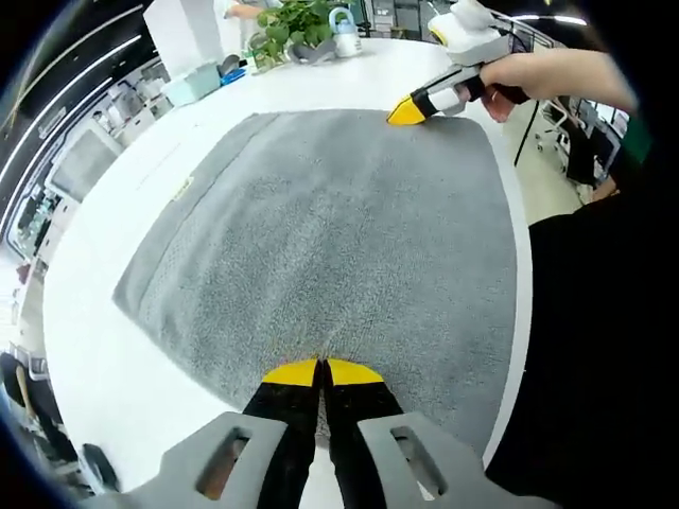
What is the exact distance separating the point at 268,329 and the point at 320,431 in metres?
0.07

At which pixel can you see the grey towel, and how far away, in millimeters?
(329, 244), 154 millimeters

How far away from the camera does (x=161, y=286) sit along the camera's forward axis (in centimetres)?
16.0

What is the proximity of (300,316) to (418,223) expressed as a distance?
0.10 m

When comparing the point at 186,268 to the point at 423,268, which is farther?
the point at 186,268

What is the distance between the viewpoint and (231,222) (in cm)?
18.0

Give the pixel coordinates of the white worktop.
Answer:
(138, 350)

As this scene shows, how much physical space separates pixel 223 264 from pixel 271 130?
0.20 meters

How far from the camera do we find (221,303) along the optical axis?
14.3 centimetres

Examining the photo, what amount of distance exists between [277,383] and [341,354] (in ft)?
0.14

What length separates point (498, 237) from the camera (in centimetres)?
13.7

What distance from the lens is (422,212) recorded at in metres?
0.16

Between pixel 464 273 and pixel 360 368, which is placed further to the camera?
pixel 464 273

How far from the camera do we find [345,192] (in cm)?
17.6

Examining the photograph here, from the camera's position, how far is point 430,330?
116mm

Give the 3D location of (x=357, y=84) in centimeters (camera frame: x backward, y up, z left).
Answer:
(-34.1, 34.0, -5.2)

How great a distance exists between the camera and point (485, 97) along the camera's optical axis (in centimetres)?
15.2

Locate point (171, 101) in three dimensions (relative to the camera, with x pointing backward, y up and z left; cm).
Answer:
(-58.2, 65.5, 66.3)

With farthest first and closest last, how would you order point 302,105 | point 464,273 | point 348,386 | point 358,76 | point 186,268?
point 358,76 > point 302,105 > point 186,268 > point 464,273 > point 348,386
